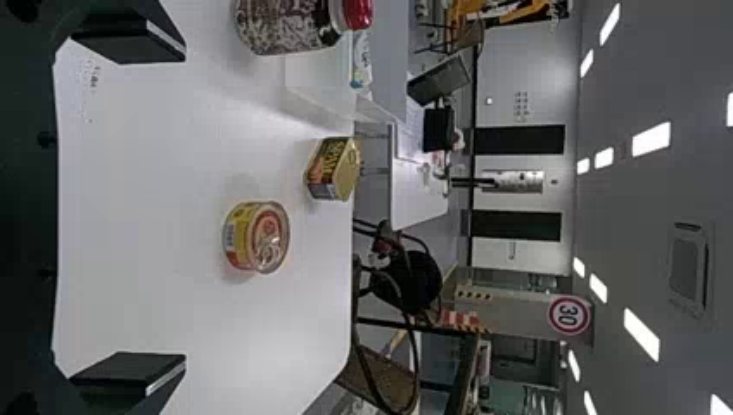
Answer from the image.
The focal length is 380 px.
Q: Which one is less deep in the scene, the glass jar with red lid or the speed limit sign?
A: glass jar with red lid
